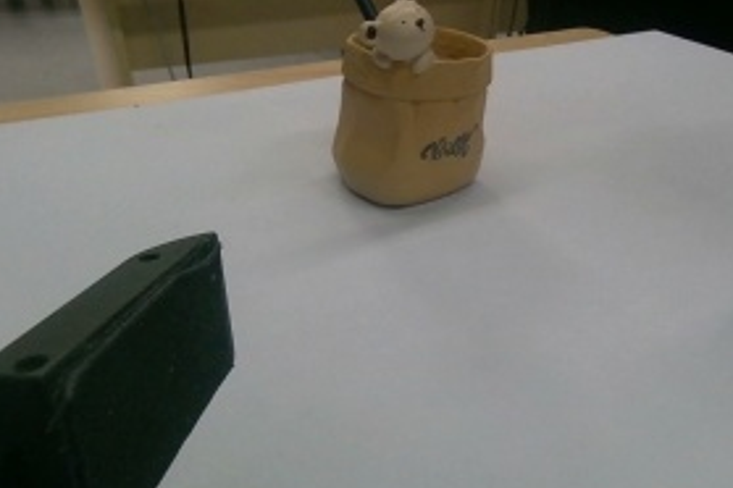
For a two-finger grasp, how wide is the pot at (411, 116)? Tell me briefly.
For the pot at (411, 116), the width is 7.5 cm.

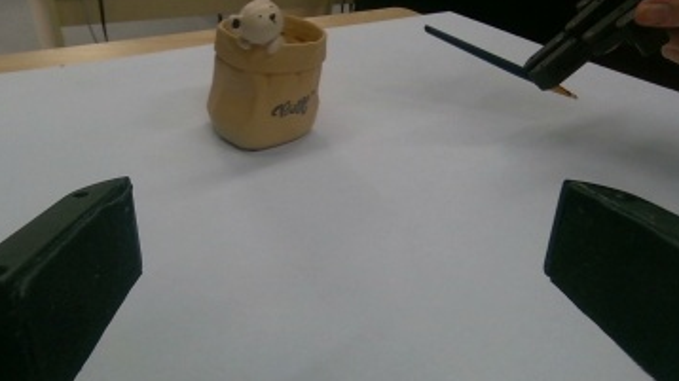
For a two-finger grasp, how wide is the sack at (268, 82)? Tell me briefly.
For the sack at (268, 82), the width is 7.3 cm.

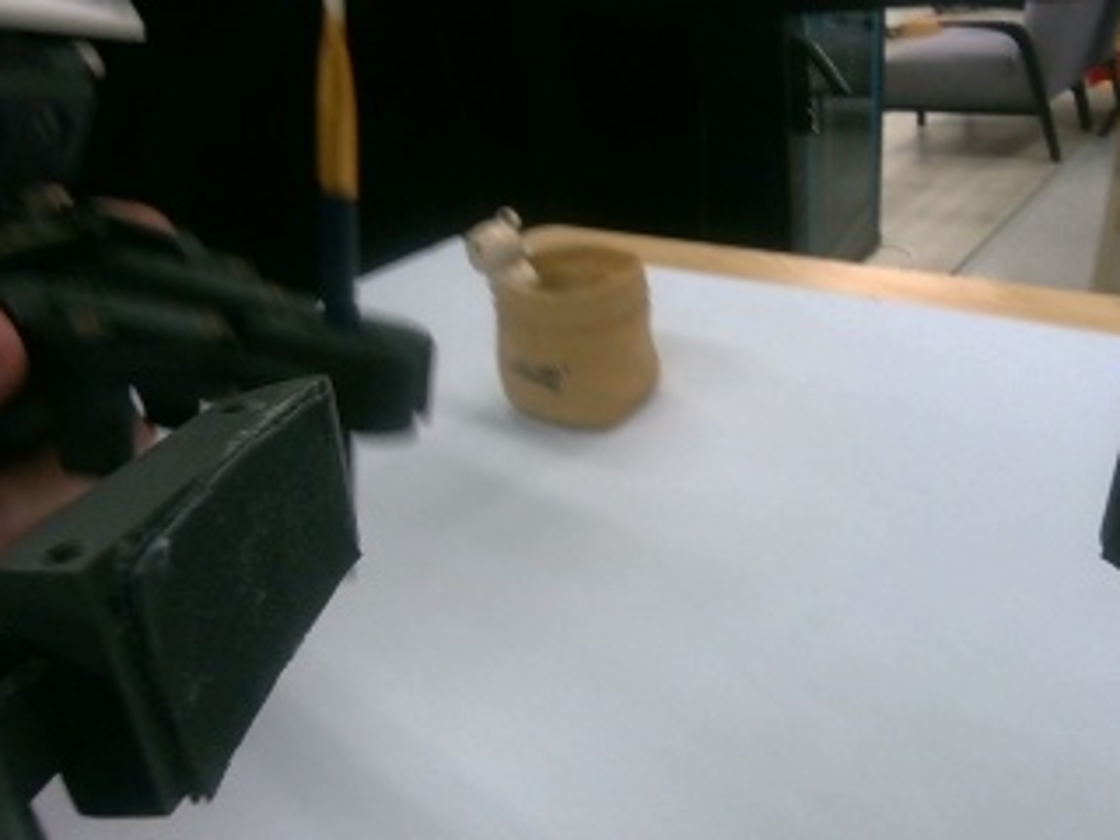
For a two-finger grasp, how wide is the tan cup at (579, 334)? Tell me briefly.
For the tan cup at (579, 334), the width is 7.7 cm.

